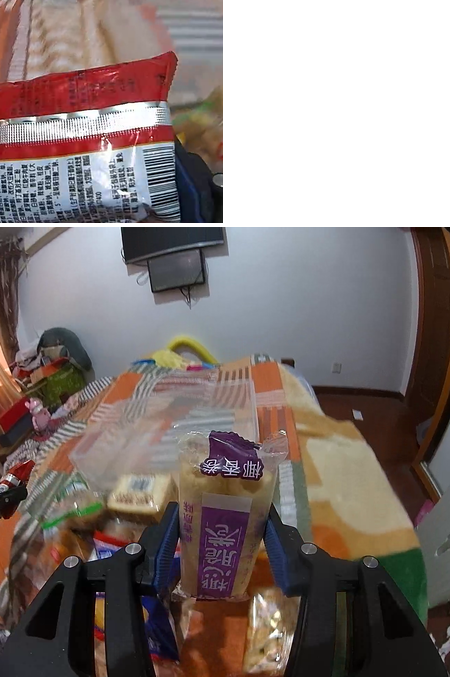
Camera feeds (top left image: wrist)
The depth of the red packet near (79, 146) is 9 cm.
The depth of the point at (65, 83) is 9 cm.
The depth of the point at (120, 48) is 30 cm.
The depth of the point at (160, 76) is 10 cm.
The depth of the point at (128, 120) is 9 cm.
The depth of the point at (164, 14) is 36 cm.
